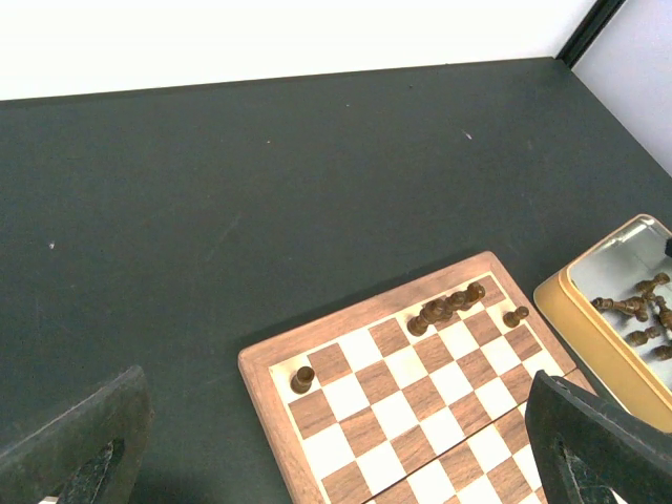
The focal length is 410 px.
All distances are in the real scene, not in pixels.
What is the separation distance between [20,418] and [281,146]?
360 millimetres

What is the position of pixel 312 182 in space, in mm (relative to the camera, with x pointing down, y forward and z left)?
(-84, 477, 29)

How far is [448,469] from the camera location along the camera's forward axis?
0.323 metres

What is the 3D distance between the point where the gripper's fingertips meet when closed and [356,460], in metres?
0.251

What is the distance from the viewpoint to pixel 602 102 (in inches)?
29.69

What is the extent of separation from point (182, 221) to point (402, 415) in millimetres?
280

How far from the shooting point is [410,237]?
18.32 inches

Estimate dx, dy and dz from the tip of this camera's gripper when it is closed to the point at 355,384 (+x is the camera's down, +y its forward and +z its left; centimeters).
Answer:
(7.5, 24.7, -1.4)

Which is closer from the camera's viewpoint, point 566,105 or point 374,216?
point 374,216

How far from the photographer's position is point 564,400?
0.079 m

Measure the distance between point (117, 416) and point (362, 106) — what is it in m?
0.544

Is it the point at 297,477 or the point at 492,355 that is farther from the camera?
the point at 492,355

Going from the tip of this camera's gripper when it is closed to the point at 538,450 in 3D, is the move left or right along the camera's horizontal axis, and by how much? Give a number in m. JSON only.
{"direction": "right", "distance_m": 0.044}

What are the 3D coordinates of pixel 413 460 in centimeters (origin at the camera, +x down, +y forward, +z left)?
(16.2, 32.2, -6.0)

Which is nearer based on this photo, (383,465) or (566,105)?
(383,465)

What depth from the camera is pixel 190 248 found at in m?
0.403

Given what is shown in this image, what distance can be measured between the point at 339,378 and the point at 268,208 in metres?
0.200

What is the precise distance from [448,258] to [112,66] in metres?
0.449

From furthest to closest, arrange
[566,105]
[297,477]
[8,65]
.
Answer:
1. [566,105]
2. [8,65]
3. [297,477]

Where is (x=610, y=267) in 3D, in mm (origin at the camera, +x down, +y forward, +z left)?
(15, 502, -337)

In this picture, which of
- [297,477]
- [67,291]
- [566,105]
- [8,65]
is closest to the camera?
[297,477]

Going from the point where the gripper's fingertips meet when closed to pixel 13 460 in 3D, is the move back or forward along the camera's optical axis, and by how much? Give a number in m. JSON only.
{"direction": "back", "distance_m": 0.038}

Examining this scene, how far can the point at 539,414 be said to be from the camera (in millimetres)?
89

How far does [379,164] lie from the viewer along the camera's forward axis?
51.4cm

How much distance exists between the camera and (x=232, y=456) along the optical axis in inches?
12.60

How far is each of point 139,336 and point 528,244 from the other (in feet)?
1.432

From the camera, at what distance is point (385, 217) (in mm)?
472
